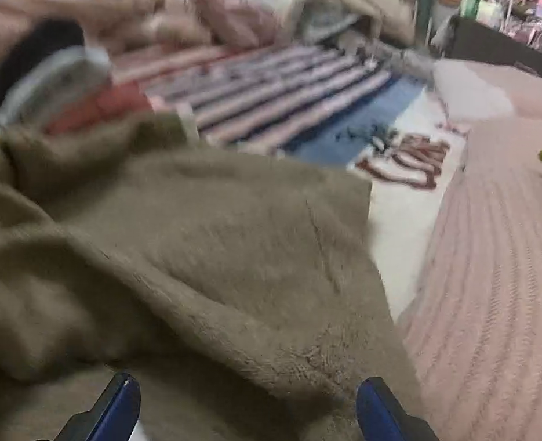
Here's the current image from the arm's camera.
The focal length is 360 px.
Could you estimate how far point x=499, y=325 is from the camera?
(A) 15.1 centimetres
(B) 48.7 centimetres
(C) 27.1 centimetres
A
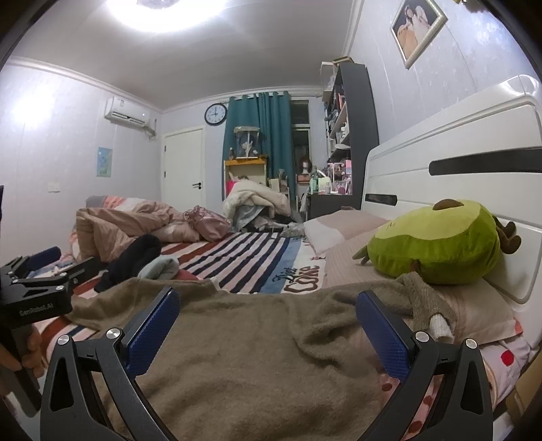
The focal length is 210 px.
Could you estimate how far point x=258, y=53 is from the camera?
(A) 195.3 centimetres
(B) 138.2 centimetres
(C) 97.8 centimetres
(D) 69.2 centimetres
A
